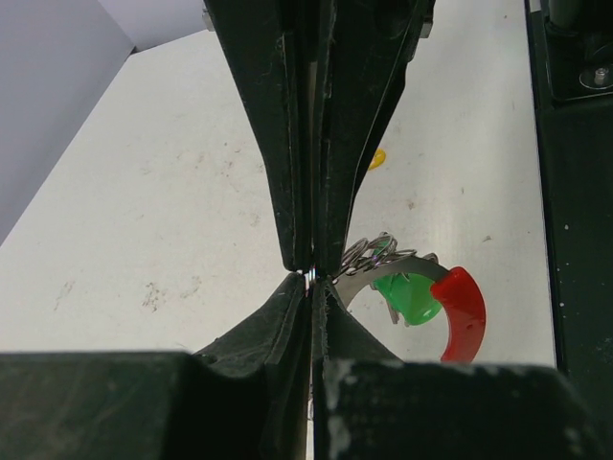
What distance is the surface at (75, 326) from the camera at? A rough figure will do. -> 44 centimeters or so.
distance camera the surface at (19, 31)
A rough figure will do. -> Roughly 69 centimeters from the viewpoint.
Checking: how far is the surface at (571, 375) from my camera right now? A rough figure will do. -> I'd estimate 23 centimeters.
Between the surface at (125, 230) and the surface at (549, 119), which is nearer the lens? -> The surface at (549, 119) is closer to the camera.
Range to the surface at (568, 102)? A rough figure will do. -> 33 centimeters, roughly.
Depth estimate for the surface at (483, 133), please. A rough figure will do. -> Close to 35 centimeters.
